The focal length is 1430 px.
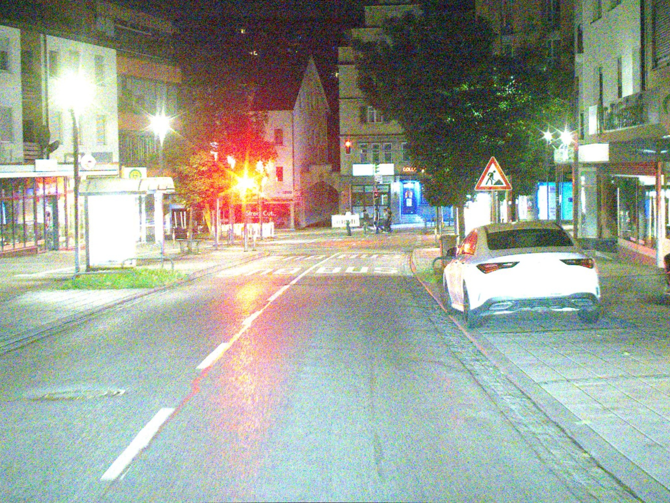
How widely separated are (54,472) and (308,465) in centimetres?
160

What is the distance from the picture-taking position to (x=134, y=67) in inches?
3028

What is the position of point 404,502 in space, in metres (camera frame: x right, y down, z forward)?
(0.39, 1.41, 8.16)

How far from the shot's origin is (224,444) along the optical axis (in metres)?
10.00

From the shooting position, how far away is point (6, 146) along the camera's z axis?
2327 inches

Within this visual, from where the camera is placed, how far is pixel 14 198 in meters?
51.9

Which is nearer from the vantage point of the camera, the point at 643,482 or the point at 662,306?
the point at 643,482

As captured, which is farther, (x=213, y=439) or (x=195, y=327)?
(x=195, y=327)

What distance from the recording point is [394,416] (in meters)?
11.7

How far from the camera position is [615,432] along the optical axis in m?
10.6

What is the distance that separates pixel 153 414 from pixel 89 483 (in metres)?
3.09

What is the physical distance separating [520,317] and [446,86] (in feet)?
51.5

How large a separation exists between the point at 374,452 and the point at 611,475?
5.52ft

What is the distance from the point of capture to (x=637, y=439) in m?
10.4

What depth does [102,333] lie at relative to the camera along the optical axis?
820 inches

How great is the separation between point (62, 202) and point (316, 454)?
1975 inches

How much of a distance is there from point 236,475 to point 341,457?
3.26ft

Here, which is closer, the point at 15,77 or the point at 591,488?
the point at 591,488

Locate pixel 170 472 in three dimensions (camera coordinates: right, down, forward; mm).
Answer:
(-1024, 1360, 8894)

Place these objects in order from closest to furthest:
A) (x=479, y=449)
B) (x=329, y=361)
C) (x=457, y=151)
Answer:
(x=479, y=449), (x=329, y=361), (x=457, y=151)

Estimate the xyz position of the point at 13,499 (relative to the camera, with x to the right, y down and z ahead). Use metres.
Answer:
(-1.80, 1.37, 7.98)

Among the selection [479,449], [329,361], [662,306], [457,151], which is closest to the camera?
[479,449]

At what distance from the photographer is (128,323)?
22.7m
